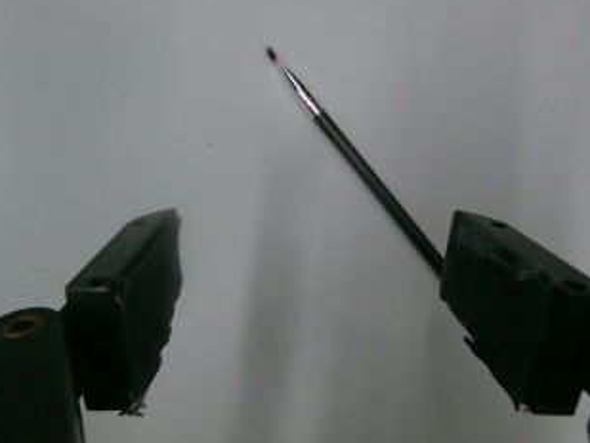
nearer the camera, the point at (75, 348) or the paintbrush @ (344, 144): the point at (75, 348)
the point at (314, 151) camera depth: 173 millimeters
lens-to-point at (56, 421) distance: 47 millimeters
